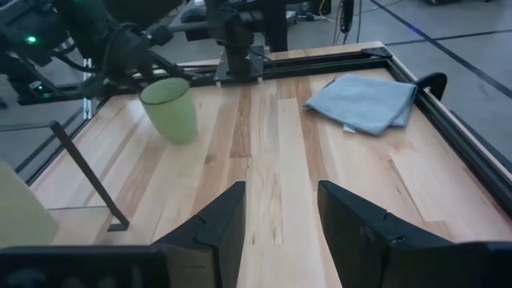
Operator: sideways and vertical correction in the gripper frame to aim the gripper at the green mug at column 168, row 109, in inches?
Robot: left 6.4 in; down 1.7 in
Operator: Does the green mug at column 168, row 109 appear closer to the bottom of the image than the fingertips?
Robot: no
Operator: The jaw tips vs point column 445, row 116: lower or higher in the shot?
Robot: lower
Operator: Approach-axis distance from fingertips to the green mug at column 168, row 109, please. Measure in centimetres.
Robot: approx. 34.5 cm
